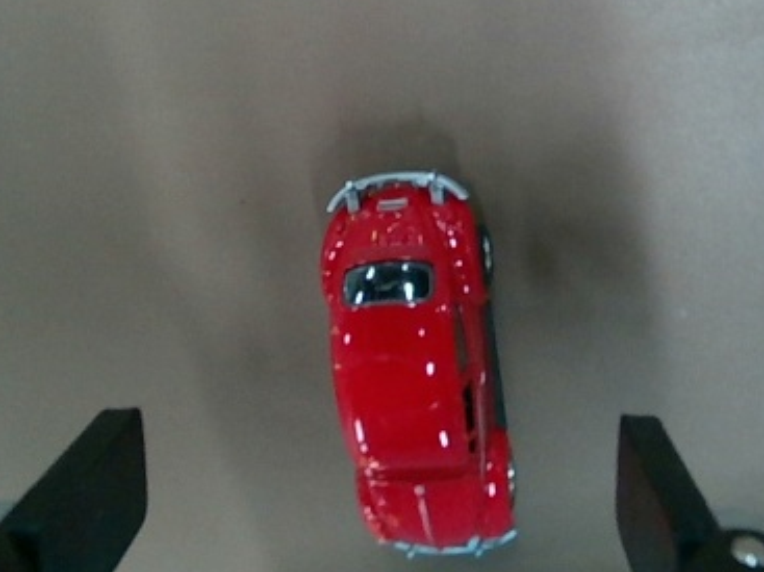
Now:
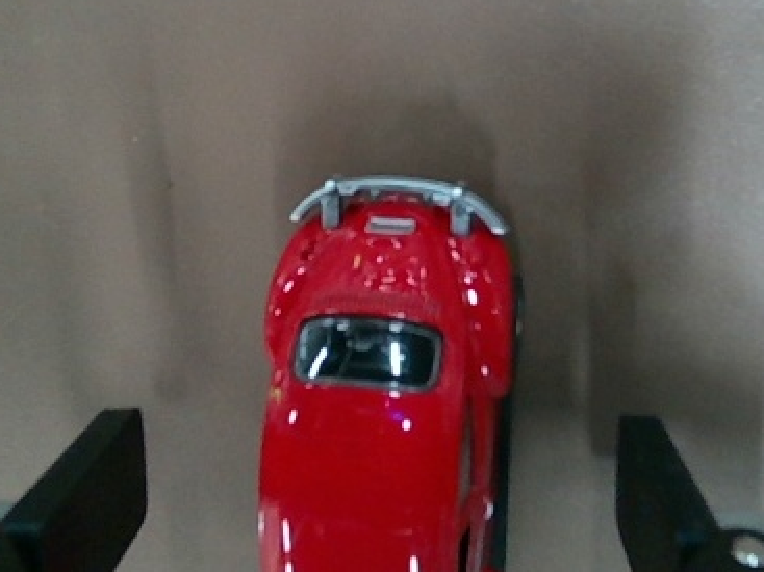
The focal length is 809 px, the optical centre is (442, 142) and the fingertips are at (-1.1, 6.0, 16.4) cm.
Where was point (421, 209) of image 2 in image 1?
[410, 190]
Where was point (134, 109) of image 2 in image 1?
[209, 154]
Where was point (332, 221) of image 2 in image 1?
[354, 208]
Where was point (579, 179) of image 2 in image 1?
[513, 155]
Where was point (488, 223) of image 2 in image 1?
[455, 193]
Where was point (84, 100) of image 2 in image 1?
[174, 151]
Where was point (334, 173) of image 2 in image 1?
[351, 176]
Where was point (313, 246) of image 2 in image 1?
[344, 226]
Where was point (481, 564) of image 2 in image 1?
[485, 417]
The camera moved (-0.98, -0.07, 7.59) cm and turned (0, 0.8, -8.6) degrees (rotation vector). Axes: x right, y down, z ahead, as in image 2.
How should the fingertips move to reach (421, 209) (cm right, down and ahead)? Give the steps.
Same point in image 1: (410, 190)
Lens distortion: small
Without the rotation = (410, 190) rotated by (0, -0.8, 8.6) degrees = (392, 184)
Shift in x = 392 - 421 = -29 px
Pixels from centre = 392 - 442 = -50 px
Depth = (focal length × move right - pixels from centre × move ahead) / shift = (809 × (-0.98) - (-50) × 7.59) / (-29) = (-792.82 - (-379.5)) / (-29) = -413.32 / (-29) = 14.3 cm
Right of the camera = (x - centre x) × depth / focal length = (421 - 442) × 14.3 / 809 = -0.4 cm
Down from the camera = (y - centre y) × depth / focal length = (209 - 142) × 14.3 / 809 = 1.2 cm
Offset = (right, down, depth) - fingertips = (-0.4, 1.2, 14.3) - (-1.1, 6.0, 16.4) = (0.7, -4.8, -2.1) cm
Between the fingers? no
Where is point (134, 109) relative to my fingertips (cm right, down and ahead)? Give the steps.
Same point in image 1: (209, 154)
Lens distortion: small
Without the rotation = (209, 154) rotated by (0, -0.8, 8.6) degrees = (198, 118)
Shift in x = 198 - 134 = 64 px
Pixels from centre = 198 - 442 = -244 px
Depth = (focal length × move right - pixels from centre × move ahead) / shift = (809 × (-0.98) - (-244) × 7.59) / 64 = (-792.82 - (-1851.96)) / 64 = 1059.14 / 64 = 16.5 cm
Right of the camera = (x - centre x) × depth / focal length = (134 - 442) × 16.5 / 809 = -6.3 cm
Down from the camera = (y - centre y) × depth / focal length = (109 - 142) × 16.5 / 809 = -0.7 cm
Offset = (right, down, depth) - fingertips = (-6.3, -0.7, 16.5) - (-1.1, 6.0, 16.4) = (-5.2, -6.7, 0.1) cm
Between the fingers? no
